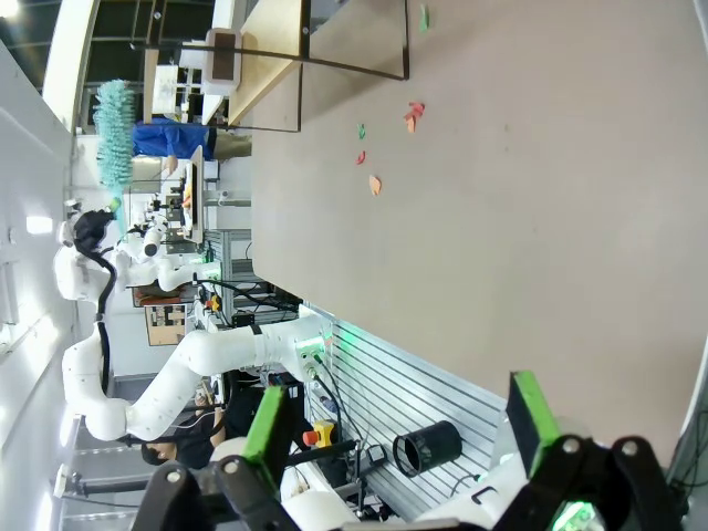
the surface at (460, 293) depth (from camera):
46.5 centimeters.
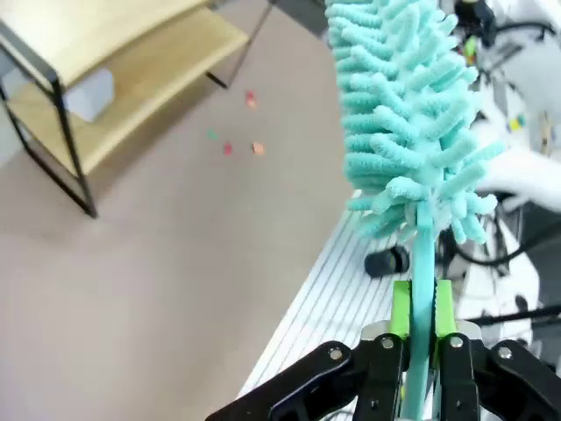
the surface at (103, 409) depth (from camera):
37.1 centimeters.
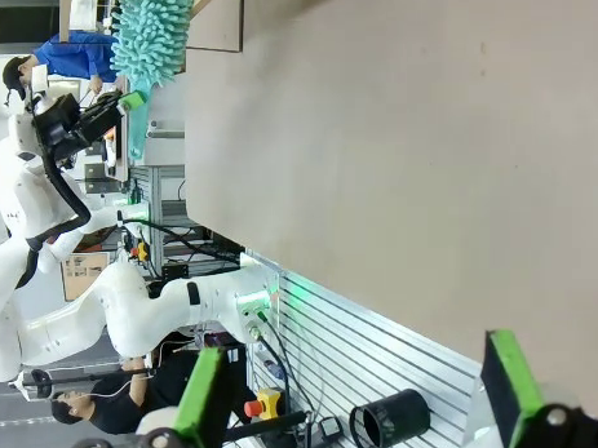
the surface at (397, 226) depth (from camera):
50.7 centimeters.
